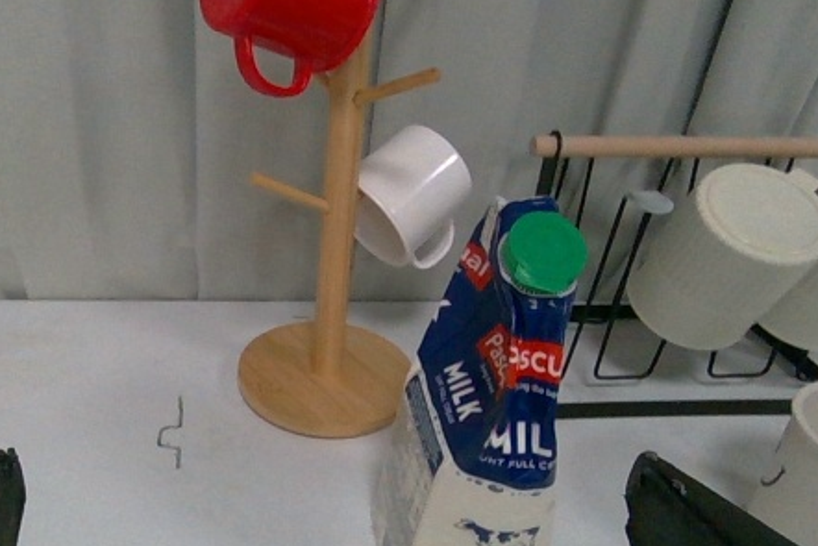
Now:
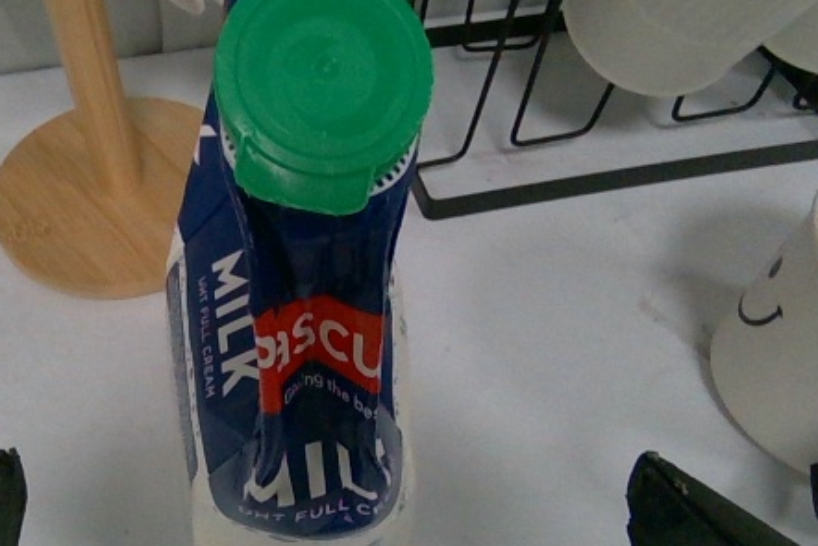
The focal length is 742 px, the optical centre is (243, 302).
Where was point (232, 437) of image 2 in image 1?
[469, 435]
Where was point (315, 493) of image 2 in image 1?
[520, 450]
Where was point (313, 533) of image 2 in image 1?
[515, 481]
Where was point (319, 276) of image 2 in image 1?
[536, 330]
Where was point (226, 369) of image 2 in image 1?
[460, 410]
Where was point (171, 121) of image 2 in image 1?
[358, 337]
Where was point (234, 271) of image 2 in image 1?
[459, 370]
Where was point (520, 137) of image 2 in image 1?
[601, 374]
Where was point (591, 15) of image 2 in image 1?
[645, 292]
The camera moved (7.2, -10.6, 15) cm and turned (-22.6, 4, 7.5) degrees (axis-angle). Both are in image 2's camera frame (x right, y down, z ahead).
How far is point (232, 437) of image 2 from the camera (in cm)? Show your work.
Same point in image 1: (469, 435)
Lens distortion: small
Corrected for the turn = (469, 435) rotated by (22.6, -4, -7.5) degrees = (412, 112)
Shift in y = 112 - 437 = -325 px
Pixels from centre = 112 - 302 = -190 px
Depth = (focal length * move down - pixels from centre * move ahead) / shift = (742 * (-10.6) - (-190) * 15) / (-325) = (-7865.2 - (-2850)) / (-325) = -5015.2 / (-325) = 15.4 cm
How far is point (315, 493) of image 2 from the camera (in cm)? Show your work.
Same point in image 1: (520, 450)
Lens distortion: small
Corrected for the turn = (520, 450) rotated by (22.6, -4, -7.5) degrees = (462, 120)
Shift in y = 120 - 493 = -373 px
Pixels from centre = 120 - 302 = -182 px
Depth = (focal length * move down - pixels from centre * move ahead) / shift = (742 * (-10.6) - (-182) * 15) / (-373) = (-7865.2 - (-2730)) / (-373) = -5135.2 / (-373) = 13.8 cm
